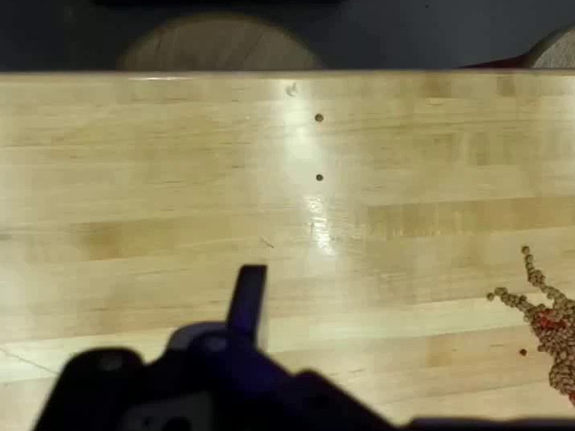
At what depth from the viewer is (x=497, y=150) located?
0.452m

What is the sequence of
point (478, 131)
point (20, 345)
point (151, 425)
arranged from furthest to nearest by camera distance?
point (478, 131) > point (20, 345) > point (151, 425)

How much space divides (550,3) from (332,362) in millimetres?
1369

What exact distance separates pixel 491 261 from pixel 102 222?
293 millimetres

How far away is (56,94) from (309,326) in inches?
9.32

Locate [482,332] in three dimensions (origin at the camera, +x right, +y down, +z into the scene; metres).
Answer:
(0.157, 0.094, 0.466)

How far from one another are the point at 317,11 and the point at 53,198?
1.104 m

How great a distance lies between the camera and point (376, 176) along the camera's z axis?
0.438m

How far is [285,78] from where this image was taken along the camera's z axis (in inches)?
16.55

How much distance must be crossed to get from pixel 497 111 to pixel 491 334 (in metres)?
0.177

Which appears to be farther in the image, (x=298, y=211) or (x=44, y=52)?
(x=44, y=52)

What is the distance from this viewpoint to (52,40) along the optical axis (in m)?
1.239

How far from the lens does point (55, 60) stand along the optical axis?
124.5 cm

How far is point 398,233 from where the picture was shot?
0.446 meters

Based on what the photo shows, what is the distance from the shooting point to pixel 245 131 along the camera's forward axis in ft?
1.377

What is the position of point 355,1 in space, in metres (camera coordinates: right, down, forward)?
(0.161, -0.502, 1.393)

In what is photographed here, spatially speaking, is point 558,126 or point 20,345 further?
point 558,126

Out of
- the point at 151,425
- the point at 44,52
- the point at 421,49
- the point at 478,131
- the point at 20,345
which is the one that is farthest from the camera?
the point at 421,49

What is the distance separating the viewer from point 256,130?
42.1 centimetres

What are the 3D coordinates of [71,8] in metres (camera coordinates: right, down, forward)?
(-0.435, -0.419, 1.239)

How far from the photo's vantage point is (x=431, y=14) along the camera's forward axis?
4.686 feet

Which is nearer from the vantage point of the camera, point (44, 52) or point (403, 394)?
point (403, 394)

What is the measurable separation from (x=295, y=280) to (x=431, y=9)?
1182mm
